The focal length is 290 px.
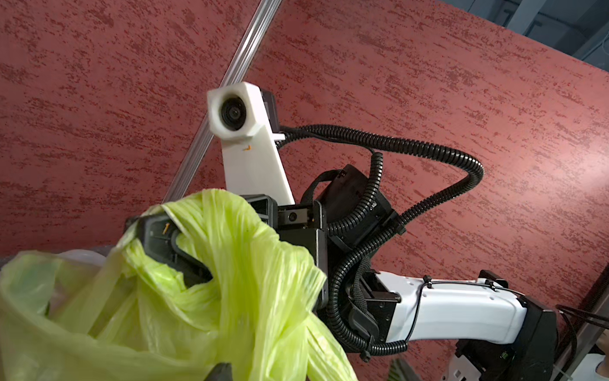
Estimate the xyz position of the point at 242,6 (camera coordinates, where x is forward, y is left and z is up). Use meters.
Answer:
(0.789, 0.159, 0.444)

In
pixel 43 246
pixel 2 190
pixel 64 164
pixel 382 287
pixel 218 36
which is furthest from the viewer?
pixel 218 36

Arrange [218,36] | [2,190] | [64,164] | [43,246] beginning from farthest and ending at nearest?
1. [218,36]
2. [43,246]
3. [64,164]
4. [2,190]

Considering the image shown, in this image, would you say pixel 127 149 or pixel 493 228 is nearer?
pixel 493 228

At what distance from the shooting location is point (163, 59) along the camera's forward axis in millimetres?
670

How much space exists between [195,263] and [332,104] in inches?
28.46

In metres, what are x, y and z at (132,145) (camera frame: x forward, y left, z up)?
(0.708, 0.407, 0.098)

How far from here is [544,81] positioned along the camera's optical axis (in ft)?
2.15

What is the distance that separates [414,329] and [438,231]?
46.9cm

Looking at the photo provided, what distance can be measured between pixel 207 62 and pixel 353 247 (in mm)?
703

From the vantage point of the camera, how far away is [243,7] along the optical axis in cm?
79.8

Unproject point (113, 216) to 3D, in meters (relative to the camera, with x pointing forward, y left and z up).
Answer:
(0.763, 0.491, -0.064)

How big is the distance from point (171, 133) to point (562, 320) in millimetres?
1019

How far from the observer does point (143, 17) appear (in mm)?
590

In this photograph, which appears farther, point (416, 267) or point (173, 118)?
point (173, 118)

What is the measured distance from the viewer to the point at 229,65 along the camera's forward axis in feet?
2.81

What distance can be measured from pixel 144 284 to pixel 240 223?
0.04 metres

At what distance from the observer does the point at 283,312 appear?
10.9 cm

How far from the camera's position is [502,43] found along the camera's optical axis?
68.7 centimetres

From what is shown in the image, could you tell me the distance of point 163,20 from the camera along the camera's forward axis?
0.63 meters

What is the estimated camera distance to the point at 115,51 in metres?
0.58

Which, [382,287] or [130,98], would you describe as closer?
[382,287]

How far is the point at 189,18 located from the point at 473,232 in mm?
794
